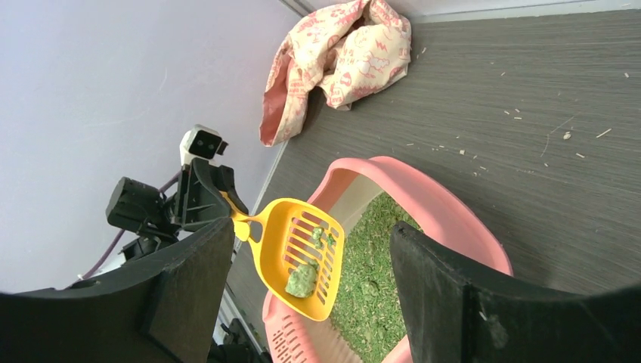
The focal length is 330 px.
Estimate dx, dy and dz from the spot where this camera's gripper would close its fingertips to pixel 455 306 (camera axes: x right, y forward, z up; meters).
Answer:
(0.037, -0.069, -0.012)

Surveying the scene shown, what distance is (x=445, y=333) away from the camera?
0.282ft

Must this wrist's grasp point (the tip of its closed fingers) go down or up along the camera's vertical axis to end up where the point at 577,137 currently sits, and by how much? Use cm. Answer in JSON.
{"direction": "up", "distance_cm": 7.3}

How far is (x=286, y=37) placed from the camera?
0.776 meters

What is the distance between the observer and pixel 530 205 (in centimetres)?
38.6

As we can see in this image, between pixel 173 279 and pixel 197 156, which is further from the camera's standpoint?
pixel 197 156

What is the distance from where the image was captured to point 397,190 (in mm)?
356

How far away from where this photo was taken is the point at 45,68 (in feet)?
1.959

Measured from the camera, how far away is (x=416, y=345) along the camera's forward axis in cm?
11.1

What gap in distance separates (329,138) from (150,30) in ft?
1.406

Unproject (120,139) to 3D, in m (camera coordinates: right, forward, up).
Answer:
(-0.423, 0.701, 0.099)

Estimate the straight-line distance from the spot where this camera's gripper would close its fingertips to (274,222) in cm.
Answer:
20.8

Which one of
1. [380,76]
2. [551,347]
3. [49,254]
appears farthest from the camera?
[49,254]

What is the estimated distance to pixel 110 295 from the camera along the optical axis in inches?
2.45

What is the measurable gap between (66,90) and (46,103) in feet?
0.137

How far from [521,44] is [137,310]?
21.57 inches

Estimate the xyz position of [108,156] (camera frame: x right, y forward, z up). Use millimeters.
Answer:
(-448, 699, 62)

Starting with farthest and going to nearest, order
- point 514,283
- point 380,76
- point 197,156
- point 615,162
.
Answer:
point 380,76
point 197,156
point 615,162
point 514,283

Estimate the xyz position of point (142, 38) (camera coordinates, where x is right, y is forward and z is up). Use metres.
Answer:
(-0.356, 0.662, 0.301)

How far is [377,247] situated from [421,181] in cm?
15.0

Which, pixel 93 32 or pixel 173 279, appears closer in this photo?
pixel 173 279

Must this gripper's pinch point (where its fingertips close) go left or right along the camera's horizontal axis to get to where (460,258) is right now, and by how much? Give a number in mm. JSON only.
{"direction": "right", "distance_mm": 46}

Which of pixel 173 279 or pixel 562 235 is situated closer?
pixel 173 279

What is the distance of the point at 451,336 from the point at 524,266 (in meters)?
0.360

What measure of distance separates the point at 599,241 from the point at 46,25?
2.895 feet

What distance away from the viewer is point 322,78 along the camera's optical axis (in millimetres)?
649

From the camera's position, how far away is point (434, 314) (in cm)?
9.4
